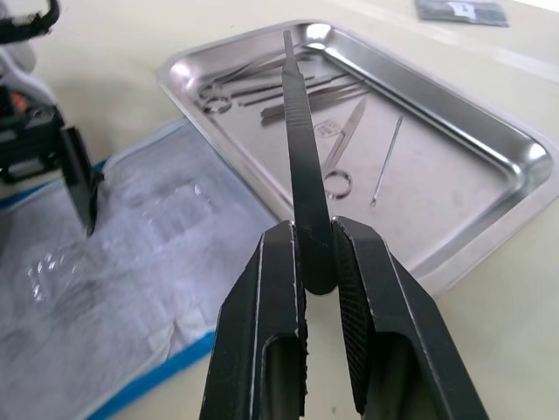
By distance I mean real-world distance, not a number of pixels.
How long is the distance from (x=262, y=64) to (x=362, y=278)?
340mm

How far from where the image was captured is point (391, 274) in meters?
0.07

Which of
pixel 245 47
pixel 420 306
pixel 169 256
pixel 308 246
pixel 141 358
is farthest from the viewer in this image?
pixel 245 47

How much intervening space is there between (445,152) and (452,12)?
350 mm

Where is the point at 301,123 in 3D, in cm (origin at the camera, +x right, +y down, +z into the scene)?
(0.8, -3.1, 12.7)

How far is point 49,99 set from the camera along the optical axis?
0.695ft

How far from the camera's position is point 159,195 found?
25.4 cm

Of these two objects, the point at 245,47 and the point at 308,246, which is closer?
the point at 308,246

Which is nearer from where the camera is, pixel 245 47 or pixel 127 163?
pixel 127 163

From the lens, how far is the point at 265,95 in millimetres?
340

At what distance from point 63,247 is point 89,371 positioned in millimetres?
87

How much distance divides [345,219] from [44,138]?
0.669 ft

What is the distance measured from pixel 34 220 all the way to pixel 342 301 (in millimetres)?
239

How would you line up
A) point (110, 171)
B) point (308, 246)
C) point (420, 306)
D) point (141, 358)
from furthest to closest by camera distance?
point (110, 171) → point (141, 358) → point (308, 246) → point (420, 306)

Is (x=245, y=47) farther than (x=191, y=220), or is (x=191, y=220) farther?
(x=245, y=47)

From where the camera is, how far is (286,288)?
2.61 inches

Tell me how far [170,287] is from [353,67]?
0.940ft

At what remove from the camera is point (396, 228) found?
0.788 ft

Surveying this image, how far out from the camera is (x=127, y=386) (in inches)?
6.69

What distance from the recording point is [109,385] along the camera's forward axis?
17.0 centimetres

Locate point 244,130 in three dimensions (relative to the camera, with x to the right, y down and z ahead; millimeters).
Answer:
(-31, -69, 309)

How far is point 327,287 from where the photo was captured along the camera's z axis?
0.09 meters

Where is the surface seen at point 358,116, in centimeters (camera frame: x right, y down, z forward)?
(7.3, -8.5, 31.9)
